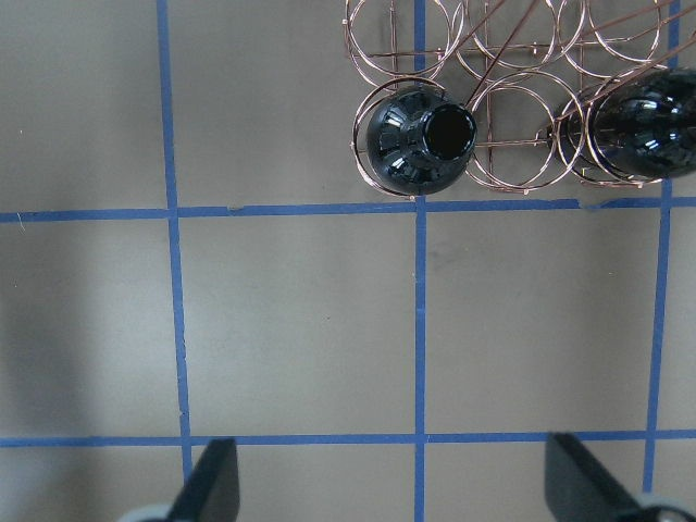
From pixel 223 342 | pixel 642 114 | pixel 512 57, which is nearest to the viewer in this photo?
pixel 642 114

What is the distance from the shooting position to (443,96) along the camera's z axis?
33.1 centimetres

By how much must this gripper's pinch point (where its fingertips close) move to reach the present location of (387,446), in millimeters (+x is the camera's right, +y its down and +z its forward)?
(27, 135, 365)

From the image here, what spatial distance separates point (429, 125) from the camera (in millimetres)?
233

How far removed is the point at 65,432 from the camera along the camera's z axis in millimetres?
530

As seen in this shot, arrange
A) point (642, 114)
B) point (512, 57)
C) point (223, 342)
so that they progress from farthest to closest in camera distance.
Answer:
point (223, 342) > point (512, 57) > point (642, 114)

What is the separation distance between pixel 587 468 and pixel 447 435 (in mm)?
423

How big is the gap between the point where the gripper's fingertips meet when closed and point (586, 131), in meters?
0.307

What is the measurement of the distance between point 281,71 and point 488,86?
0.193 metres

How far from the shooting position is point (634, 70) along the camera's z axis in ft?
1.531

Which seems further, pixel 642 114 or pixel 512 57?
pixel 512 57

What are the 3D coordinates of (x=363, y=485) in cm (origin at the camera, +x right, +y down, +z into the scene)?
(1.4, 23.6, 53.1)

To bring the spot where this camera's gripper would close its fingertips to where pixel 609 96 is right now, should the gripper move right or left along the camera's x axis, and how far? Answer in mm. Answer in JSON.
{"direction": "right", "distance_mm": 175}

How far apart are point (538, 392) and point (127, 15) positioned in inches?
21.39

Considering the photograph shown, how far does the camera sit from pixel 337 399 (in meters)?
0.520

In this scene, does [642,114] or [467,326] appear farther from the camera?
[467,326]

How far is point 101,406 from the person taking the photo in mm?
526

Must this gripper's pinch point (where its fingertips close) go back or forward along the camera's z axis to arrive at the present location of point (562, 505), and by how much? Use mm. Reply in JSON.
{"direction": "back", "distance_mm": 27}

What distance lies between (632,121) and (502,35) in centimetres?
18.9

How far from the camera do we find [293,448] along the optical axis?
0.527m

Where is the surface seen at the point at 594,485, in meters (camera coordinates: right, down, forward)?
(0.056, 0.051, 0.115)

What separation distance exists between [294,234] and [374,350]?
0.142 metres

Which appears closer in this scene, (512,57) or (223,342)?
(512,57)

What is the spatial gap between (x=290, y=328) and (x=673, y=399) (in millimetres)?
396

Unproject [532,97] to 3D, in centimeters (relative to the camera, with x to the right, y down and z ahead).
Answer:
(17.2, -15.5, 47.7)

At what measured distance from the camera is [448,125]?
0.233 meters

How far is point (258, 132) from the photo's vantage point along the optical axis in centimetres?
48.6
